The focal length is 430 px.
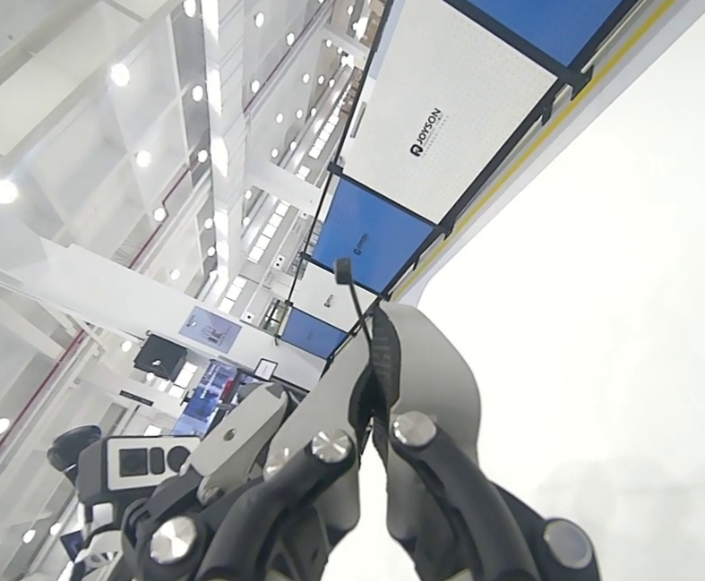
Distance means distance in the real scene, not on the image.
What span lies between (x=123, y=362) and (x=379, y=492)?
669.6 cm

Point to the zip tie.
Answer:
(349, 290)

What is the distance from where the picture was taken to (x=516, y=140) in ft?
8.04

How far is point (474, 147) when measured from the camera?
8.494 feet

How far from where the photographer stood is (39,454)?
5490 millimetres

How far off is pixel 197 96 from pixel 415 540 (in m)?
6.78

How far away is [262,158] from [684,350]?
268.52 inches

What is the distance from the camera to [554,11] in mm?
1930

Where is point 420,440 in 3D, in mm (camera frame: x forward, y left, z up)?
(80, -15, -31)

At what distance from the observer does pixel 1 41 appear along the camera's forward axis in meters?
4.23

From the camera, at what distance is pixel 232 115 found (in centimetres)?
617.7

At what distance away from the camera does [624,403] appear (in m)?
0.21

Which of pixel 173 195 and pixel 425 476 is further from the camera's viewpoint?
pixel 173 195

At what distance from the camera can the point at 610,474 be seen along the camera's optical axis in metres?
0.19

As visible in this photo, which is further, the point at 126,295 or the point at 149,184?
the point at 149,184

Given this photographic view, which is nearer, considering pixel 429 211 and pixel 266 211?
pixel 429 211

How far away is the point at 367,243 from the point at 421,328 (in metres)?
3.54

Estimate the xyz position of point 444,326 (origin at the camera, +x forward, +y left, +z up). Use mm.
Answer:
(537, -130, -49)
